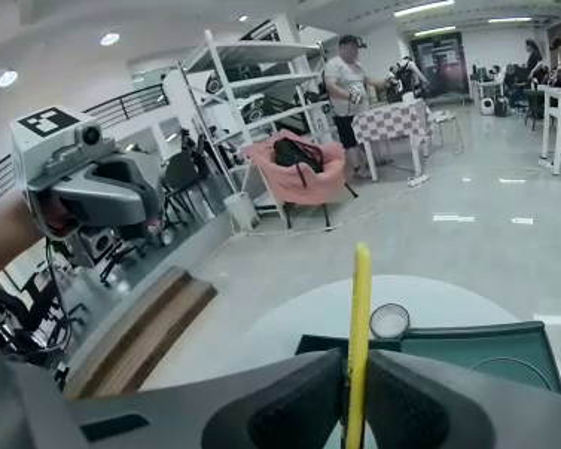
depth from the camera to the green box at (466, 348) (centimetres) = 15
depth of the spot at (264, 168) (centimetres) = 220
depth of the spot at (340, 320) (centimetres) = 34
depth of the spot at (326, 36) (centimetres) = 495
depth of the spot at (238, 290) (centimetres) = 189
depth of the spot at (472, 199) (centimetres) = 145
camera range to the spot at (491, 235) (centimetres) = 106
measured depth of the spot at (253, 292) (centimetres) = 178
